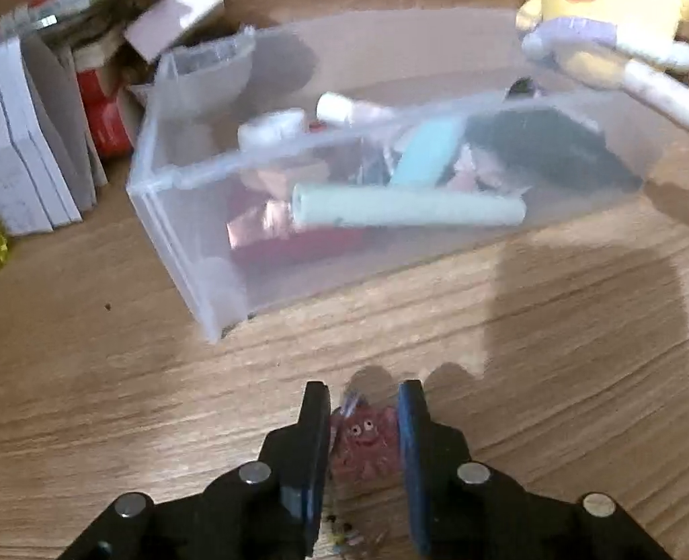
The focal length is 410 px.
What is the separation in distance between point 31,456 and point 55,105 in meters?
0.198

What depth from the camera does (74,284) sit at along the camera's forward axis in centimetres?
19.6

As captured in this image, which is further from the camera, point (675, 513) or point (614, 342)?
point (614, 342)

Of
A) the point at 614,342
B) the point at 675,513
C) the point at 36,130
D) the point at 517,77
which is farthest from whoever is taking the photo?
the point at 517,77

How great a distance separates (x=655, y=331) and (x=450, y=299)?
97 millimetres

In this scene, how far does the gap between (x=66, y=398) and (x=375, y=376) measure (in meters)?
0.137

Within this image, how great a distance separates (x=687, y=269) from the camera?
6.47 inches

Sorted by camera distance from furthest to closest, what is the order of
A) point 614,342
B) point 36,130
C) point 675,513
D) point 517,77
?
1. point 517,77
2. point 36,130
3. point 614,342
4. point 675,513

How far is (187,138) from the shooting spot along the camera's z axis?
20.6cm

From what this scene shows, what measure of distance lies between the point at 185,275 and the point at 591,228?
19.4cm

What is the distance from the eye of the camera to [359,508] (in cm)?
11.6

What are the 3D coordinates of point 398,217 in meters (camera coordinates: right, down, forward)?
(0.020, -0.024, 0.155)

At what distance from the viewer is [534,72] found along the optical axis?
10.27 inches

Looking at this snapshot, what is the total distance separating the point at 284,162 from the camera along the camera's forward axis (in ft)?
0.389

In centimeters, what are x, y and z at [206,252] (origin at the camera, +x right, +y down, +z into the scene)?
(-4.6, -0.9, 13.3)

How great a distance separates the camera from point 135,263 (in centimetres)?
20.2

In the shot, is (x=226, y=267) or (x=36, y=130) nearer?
(x=226, y=267)

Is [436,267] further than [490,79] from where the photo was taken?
No

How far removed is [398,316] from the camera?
0.165 metres

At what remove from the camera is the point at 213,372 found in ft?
0.508

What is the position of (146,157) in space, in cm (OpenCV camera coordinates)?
(-6.3, -3.9, 11.6)

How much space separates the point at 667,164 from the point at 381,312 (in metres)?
0.254

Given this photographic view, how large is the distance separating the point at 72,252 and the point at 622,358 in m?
0.296
